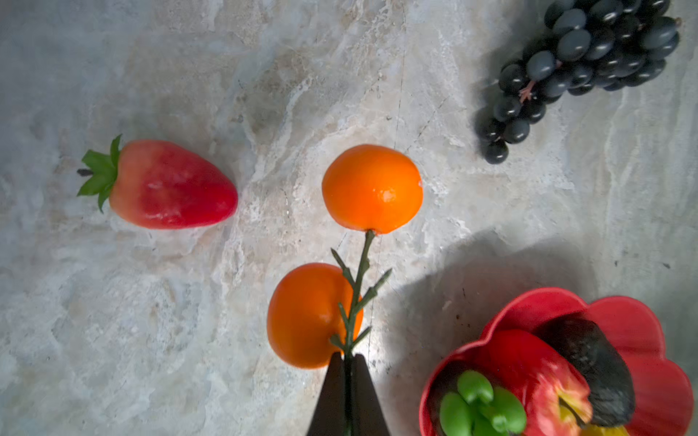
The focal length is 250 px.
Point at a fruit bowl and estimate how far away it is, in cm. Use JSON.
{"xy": [626, 320], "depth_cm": 20.4}
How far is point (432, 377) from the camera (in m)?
0.18
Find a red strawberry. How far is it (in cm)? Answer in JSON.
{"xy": [163, 188], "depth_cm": 15.5}
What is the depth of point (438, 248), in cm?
22.5
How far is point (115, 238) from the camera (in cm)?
19.7
